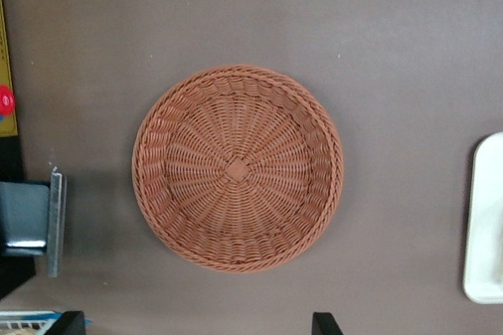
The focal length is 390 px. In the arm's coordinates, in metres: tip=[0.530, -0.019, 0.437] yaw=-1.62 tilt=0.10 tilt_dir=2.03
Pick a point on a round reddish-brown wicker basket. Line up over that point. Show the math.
Round reddish-brown wicker basket: at (238, 155)
Going straight down, the gripper lands at: (246, 169)
Error right in the image ≈ -0.012 m
Error up in the image ≈ 0.020 m
Image right, in the arm's axes = (cos(yaw), sin(yaw)) = (cos(-1.62), sin(-1.62)) = (-0.049, -0.999)
Image up, in the arm's axes = (-sin(yaw), cos(yaw)) = (0.999, -0.049)
Move = error right × image right + error up × image up = -0.012 × (-0.049, -0.999) + 0.020 × (0.999, -0.049) = (0.021, 0.011) m
Target = tip + move = (0.530, -0.019) + (0.021, 0.011) = (0.551, -0.008) m
Distance to move = √(0.021² + 0.011²) = 0.024 m
Already lined up (within 0.02 m)? 0.024 ≥ 0.02, so no
